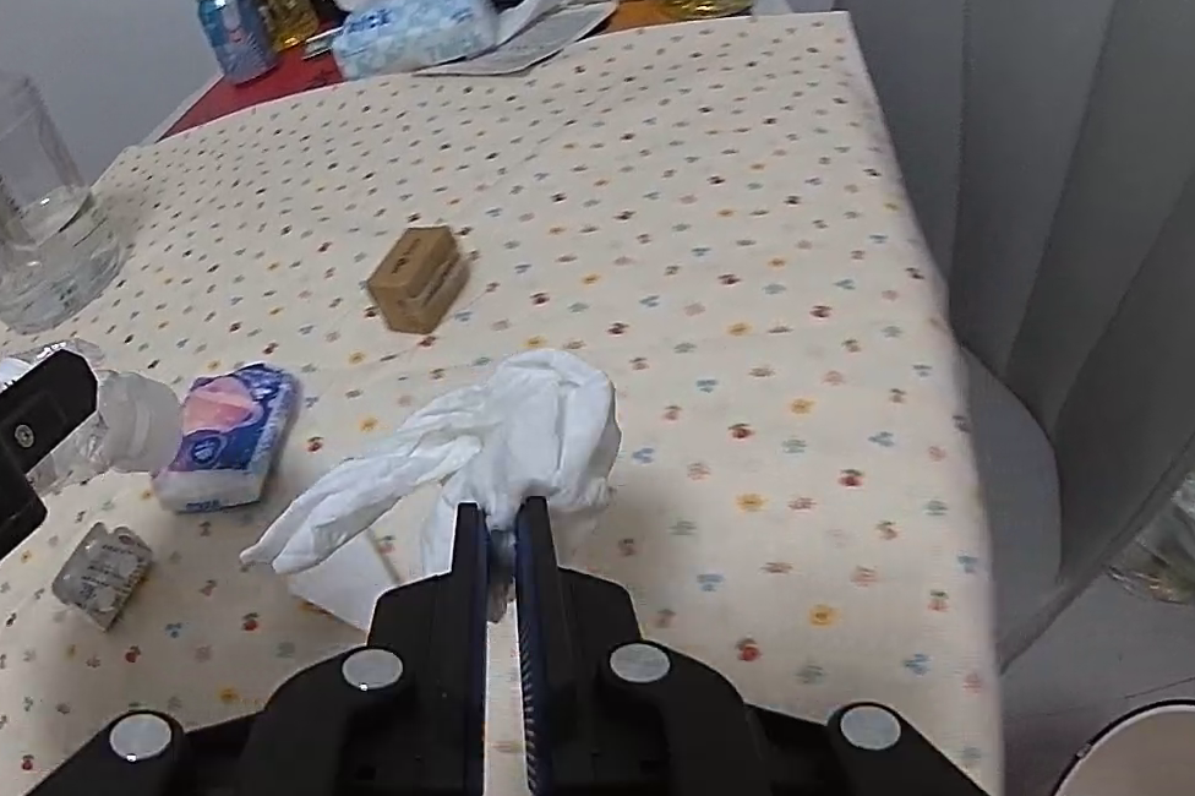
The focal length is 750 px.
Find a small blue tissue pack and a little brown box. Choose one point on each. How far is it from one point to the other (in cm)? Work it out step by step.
Small blue tissue pack: at (243, 413), depth ≈ 32.6 cm
Little brown box: at (419, 279), depth ≈ 35.1 cm
Gap across the image ≈ 9.9 cm
Depth gap = 35.1 - 32.6 = 2.5 cm
Total distance = sqrt(gap across the image^2 + depth gap^2) = sqrt(9.9^2 + 2.5^2) = 10.2 cm
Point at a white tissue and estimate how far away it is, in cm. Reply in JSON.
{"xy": [528, 429], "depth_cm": 14.9}
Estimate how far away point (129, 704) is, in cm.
24.2
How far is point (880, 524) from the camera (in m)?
0.223
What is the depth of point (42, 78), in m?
1.247
